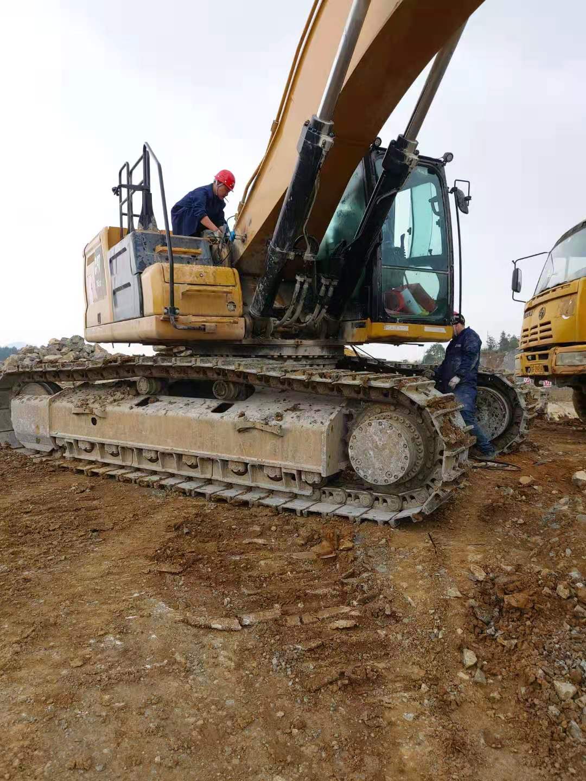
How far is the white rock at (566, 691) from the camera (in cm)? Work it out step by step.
Edges: (554, 690), (577, 690)
Actual size ≈ 9.5 cm
Size in pixels = 577 - 554 = 23 px
Focal length ≈ 560 px
Distance from the camera = focal length × actual size / size in pixels = 560 × 9.5 / 23 = 231.3 cm
